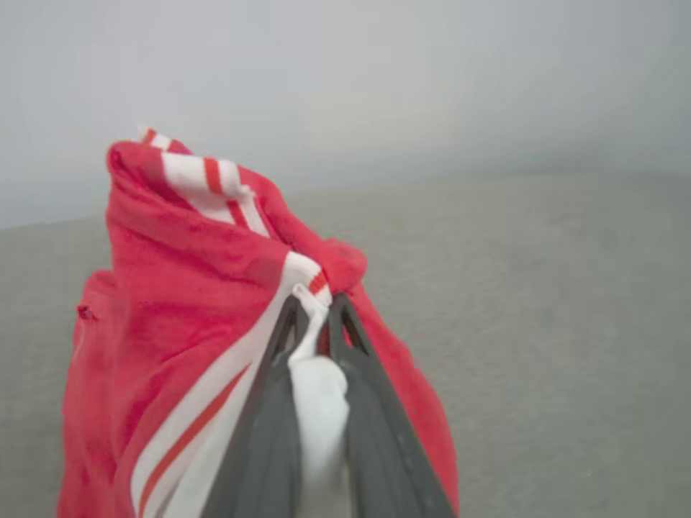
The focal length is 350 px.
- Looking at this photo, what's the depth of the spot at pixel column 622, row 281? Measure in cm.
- I'd estimate 36.5 cm.
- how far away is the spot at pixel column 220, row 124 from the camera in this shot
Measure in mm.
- Roughly 387 mm.
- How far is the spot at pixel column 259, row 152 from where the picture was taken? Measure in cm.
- Close to 43.1 cm.
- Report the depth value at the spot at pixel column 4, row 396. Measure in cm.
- The camera is 21.0 cm from the spot at pixel column 4, row 396.
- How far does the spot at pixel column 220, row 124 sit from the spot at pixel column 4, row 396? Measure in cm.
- That's roughly 30.9 cm.
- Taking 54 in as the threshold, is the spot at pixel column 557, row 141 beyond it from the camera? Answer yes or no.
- no
